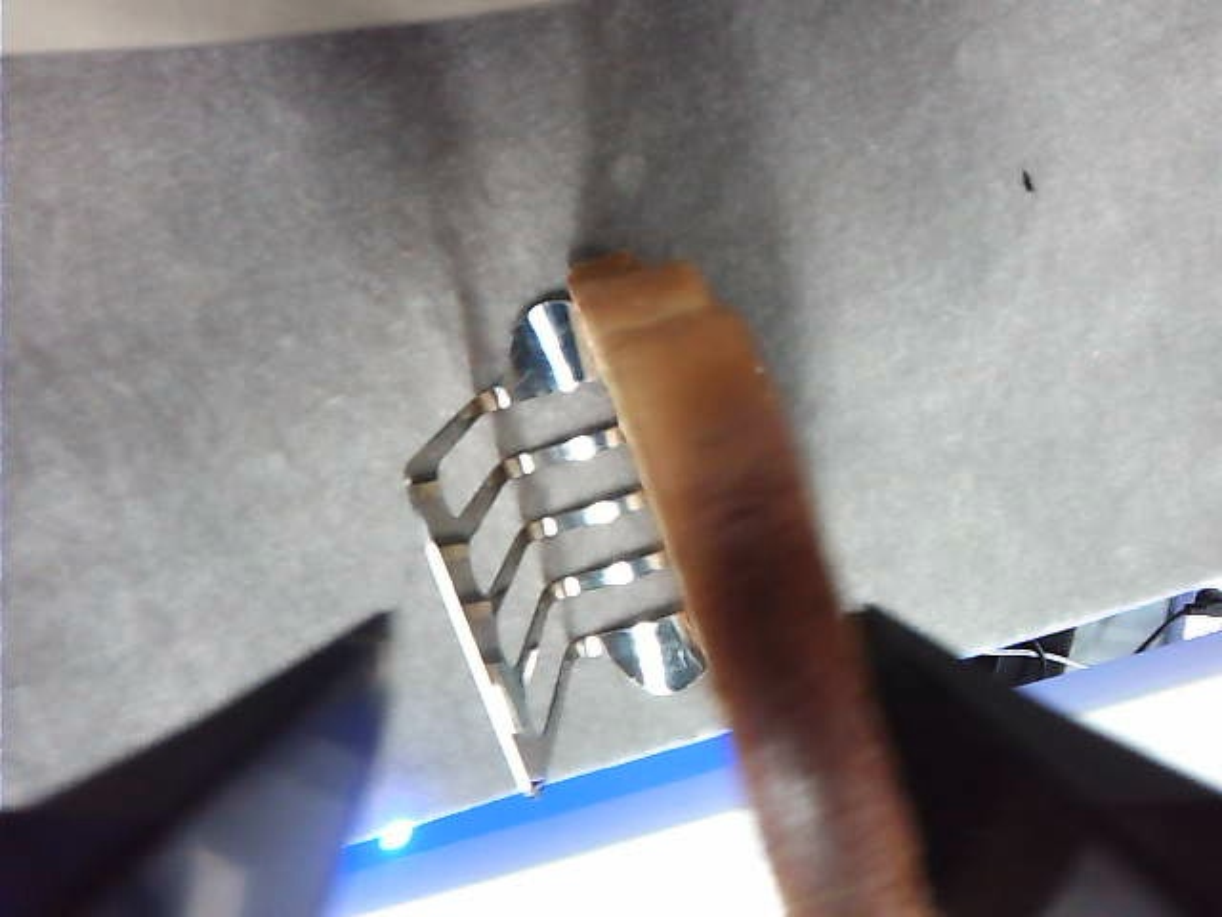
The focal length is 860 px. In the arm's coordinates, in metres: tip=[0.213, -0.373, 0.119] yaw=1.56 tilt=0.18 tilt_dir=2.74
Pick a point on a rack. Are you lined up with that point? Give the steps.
Rack: pixel (611, 574)
Going straight down, the gripper lands at: (597, 484)
Offset right in the image ≈ 0.004 m
Offset up in the image ≈ -0.026 m
Image right, in the arm's axes = (cos(yaw), sin(yaw)) = (cos(1.56), sin(1.56)) = (0.011, 1.000)
Image up, in the arm's axes = (-sin(yaw), cos(yaw)) = (-1.000, 0.011)
Move = offset right * image right + offset up * image up = 0.004 * (0.011, 1.000) + (-0.026) * (-1.000, 0.011) = (0.026, 0.004) m
Goal = tip + move = (0.213, -0.373) + (0.026, 0.004) = (0.239, -0.369) m
Distance to move = sqrt(0.026^2 + 0.004^2) = 0.026 m
Lined up (within 0.02 m)? 0.026 >= 0.02, so no
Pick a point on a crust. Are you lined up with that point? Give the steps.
Crust: pixel (707, 478)
Going straight down, the gripper lands at: (597, 484)
Offset right in the image ≈ 0.008 m
Offset up in the image ≈ 0.030 m
Image right, in the arm's axes = (cos(yaw), sin(yaw)) = (cos(1.56), sin(1.56)) = (0.011, 1.000)
Image up, in the arm's axes = (-sin(yaw), cos(yaw)) = (-1.000, 0.011)
Move = offset right * image right + offset up * image up = 0.008 * (0.011, 1.000) + 0.030 * (-1.000, 0.011) = (-0.030, 0.008) m
Goal = tip + move = (0.213, -0.373) + (-0.030, 0.008) = (0.183, -0.365) m
Distance to move = sqrt((-0.030)^2 + 0.008^2) = 0.031 m
Lined up (within 0.02 m)? 0.031 >= 0.02, so no
